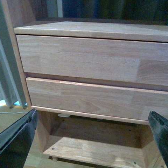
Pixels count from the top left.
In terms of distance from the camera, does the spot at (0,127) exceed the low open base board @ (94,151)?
Yes.
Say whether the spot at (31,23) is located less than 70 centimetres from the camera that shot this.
Yes.
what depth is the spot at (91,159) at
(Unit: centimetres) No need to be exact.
Somewhere near 71 centimetres.
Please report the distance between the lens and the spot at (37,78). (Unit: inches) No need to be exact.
Approximately 20 inches.
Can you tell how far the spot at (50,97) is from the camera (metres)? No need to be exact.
0.53 metres, roughly.
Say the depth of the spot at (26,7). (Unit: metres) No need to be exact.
Maybe 0.47 metres.
